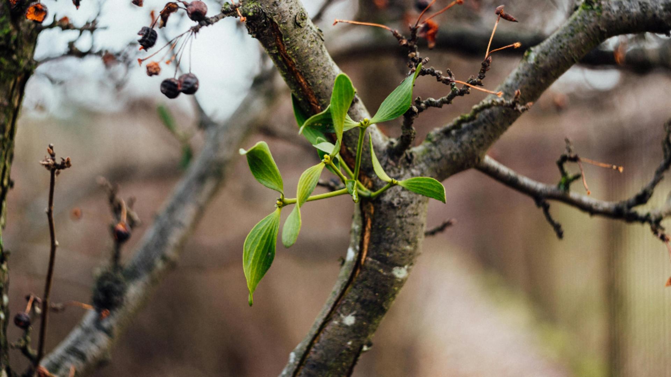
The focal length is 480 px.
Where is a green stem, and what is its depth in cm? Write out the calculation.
Position in the image: (317, 197)
Edges: (282, 203), (348, 192)
Apparent size = √((348 − 282)² + (203 − 192)²) = 67 px
True size ≈ 2.8 cm
Depth = focal length × true size / apparent size = 480 × 2.8 / 67 = 20.1 cm
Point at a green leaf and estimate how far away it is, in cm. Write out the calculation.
Position in the image: (260, 250)
Edges: (250, 305), (278, 208)
Apparent size = √((278 − 250)² + (305 − 208)²) = 101 px
True size ≈ 4.0 cm
Depth = focal length × true size / apparent size = 480 × 4.0 / 101 = 19.0 cm
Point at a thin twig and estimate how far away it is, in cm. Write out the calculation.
Position in the image: (53, 247)
Edges: (35, 368), (53, 144)
Apparent size = √((53 − 35)² + (368 − 144)²) = 225 px
True size ≈ 11.9 cm
Depth = focal length × true size / apparent size = 480 × 11.9 / 225 = 25.4 cm
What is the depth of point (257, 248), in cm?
19.3
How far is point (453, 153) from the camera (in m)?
0.258
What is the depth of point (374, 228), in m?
0.245
